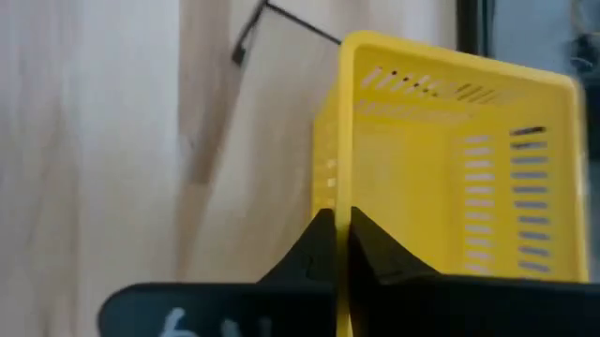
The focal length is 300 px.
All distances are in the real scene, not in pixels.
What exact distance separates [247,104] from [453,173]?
0.128 meters

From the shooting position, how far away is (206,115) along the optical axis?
16.8 centimetres

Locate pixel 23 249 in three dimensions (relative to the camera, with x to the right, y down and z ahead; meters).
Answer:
(-0.123, 0.035, 0.132)

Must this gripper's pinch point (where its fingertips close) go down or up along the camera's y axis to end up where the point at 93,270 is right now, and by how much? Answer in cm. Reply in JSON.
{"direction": "down", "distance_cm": 2.9}

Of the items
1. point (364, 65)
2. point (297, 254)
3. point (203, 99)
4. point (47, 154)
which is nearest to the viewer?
point (297, 254)

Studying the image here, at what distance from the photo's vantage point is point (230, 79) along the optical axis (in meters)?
0.175

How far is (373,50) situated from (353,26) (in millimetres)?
127

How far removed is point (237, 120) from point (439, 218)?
130 mm

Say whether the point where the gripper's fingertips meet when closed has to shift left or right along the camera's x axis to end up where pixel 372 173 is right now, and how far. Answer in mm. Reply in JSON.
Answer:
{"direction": "right", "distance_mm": 29}

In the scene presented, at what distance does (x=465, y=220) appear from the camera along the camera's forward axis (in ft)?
0.574

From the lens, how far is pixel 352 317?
0.259ft

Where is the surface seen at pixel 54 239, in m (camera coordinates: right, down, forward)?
(-0.113, 0.032, 0.137)

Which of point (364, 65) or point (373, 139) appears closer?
point (364, 65)

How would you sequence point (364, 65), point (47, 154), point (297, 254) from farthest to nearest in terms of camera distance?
point (47, 154) > point (364, 65) > point (297, 254)

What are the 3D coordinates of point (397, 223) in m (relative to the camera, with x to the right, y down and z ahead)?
(0.054, 0.030, 0.171)

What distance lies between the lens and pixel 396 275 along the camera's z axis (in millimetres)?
60

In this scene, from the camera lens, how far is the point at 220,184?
0.126 m

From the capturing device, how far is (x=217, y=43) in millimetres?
172

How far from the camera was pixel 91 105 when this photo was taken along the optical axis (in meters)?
0.145

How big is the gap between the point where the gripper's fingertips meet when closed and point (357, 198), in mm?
59

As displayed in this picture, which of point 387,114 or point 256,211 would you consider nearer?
point 256,211

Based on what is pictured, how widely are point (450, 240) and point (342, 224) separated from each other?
0.121m

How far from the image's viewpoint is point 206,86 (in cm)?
16.9

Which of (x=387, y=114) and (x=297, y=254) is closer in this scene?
(x=297, y=254)

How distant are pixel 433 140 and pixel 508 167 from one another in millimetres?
41

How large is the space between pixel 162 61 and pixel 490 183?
0.186m

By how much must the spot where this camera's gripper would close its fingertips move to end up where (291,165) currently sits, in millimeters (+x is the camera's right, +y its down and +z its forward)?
(-16, -21, 30)
